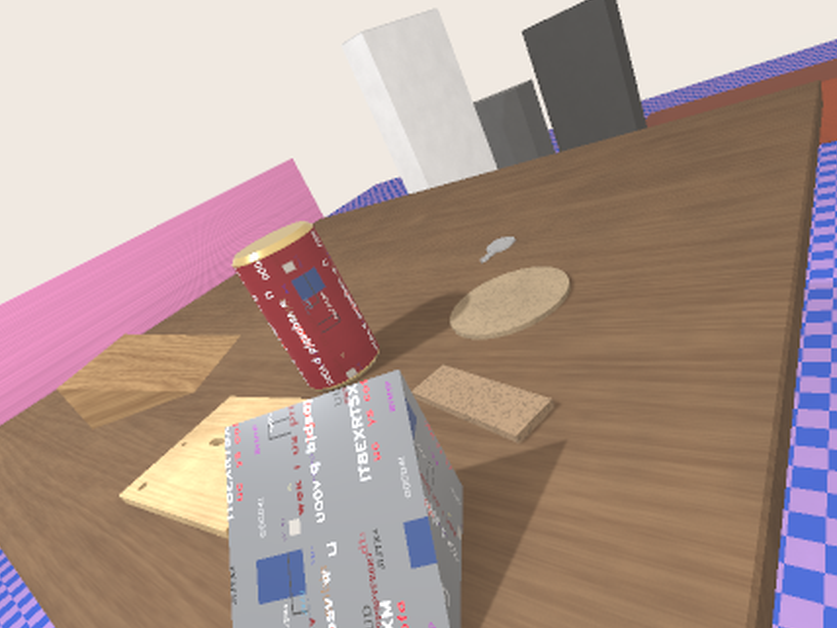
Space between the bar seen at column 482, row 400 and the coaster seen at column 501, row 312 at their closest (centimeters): 4
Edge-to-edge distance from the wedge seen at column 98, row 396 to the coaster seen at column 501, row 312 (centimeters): 29
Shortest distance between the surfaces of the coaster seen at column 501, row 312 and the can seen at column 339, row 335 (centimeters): 6
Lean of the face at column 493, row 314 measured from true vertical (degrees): 90
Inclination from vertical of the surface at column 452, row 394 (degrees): 90
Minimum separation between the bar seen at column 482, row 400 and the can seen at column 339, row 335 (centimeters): 7
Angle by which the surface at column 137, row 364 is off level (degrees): 23
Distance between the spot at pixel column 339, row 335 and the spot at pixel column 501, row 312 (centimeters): 12
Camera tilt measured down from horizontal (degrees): 23
